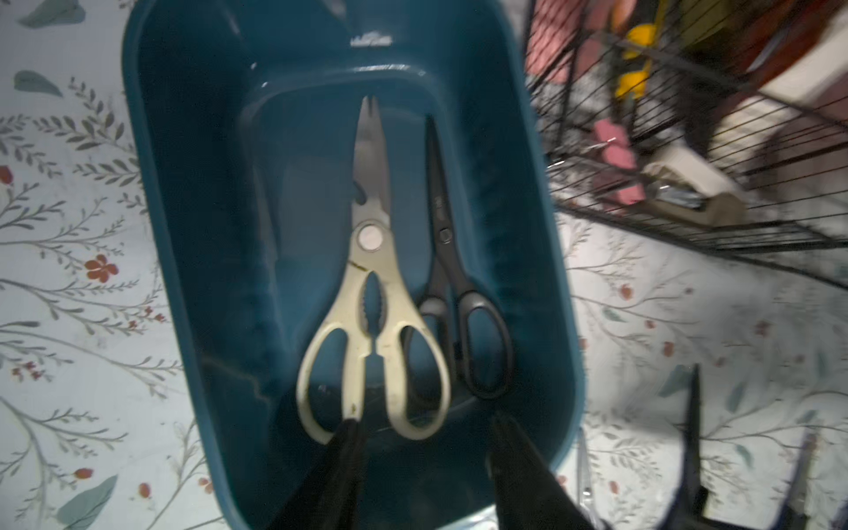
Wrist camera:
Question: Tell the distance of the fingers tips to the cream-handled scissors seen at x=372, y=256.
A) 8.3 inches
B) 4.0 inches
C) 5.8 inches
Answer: B)

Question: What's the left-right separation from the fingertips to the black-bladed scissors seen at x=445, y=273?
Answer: Right: 0.6 inches

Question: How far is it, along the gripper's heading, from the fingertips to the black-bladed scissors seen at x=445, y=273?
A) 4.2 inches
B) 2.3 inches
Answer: A)

